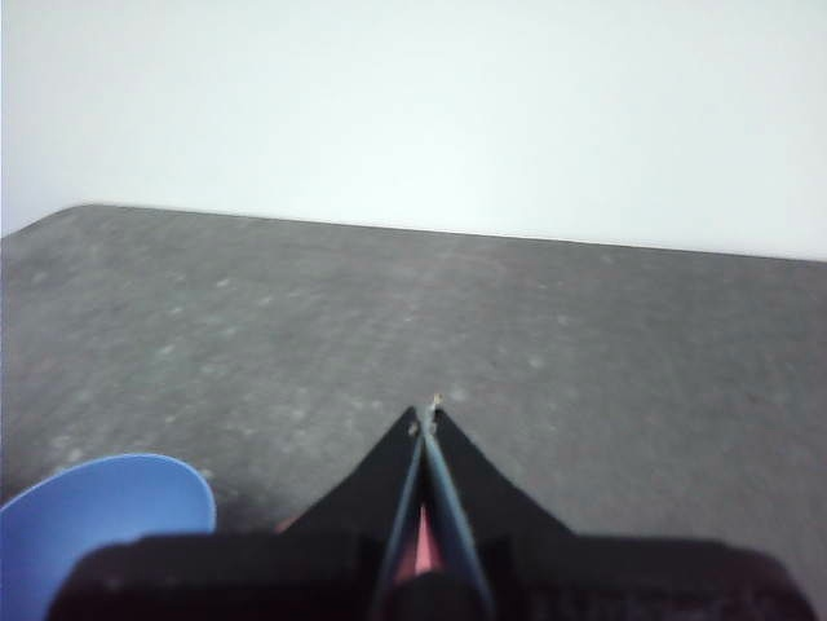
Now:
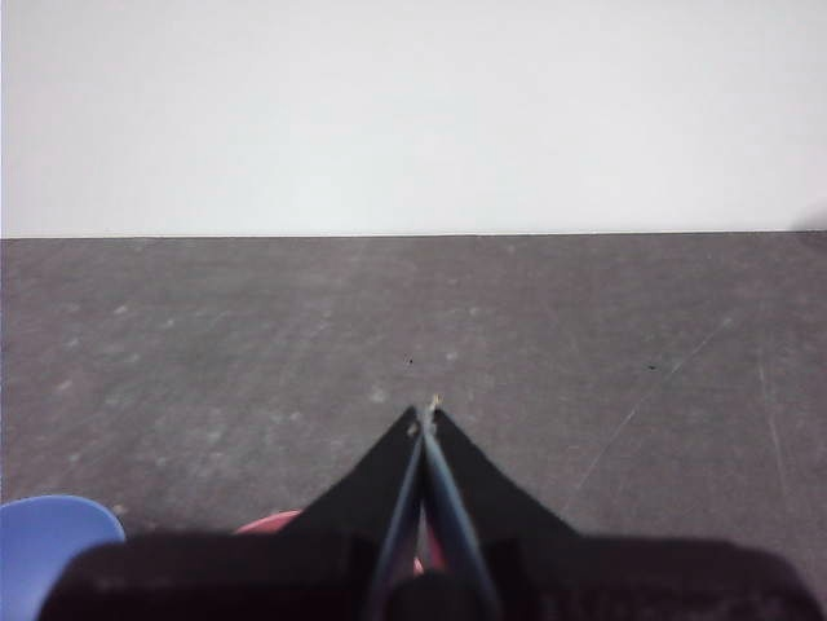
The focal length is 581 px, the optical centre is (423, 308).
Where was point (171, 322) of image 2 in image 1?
[266, 300]
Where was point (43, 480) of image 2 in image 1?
[141, 436]
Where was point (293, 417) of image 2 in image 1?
[374, 405]
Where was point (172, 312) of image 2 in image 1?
[268, 290]
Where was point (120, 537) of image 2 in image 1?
[210, 501]
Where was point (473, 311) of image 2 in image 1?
[561, 319]
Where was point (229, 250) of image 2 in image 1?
[324, 236]
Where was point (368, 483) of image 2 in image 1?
on the gripper
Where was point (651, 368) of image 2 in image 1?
[752, 400]
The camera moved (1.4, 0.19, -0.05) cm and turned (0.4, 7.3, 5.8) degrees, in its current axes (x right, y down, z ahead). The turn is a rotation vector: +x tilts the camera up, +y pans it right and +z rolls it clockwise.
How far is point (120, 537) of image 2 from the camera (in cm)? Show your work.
Match in image 1: (210, 501)
Lens distortion: small
With the camera's turn undone = (210, 501) rotated by (-0.4, -7.3, -5.8) degrees = (144, 542)
Parallax in x = 144 − 120 = 24 px
Pixels from centre = 144 − 423 = -279 px
Depth = (focal length × move right − pixels from centre × move ahead) ÷ parallax = (581 × 1.4 − (-279) × (-0.05)) ÷ 24 = (813.4 − 13.95) ÷ 24 = 799.45 ÷ 24 = 33.3 cm
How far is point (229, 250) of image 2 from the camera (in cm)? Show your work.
Match in image 1: (324, 236)
Lens distortion: small
With the camera's turn undone = (324, 236) rotated by (-0.4, -7.3, -5.8) degrees = (239, 252)
Parallax in x = 239 − 229 = 10 px
Pixels from centre = 239 − 423 = -184 px
Depth = (focal length × move right − pixels from centre × move ahead) ÷ parallax = (581 × 1.4 − (-184) × (-0.05)) ÷ 10 = (813.4 − 9.2) ÷ 10 = 804.2 ÷ 10 = 80.4 cm
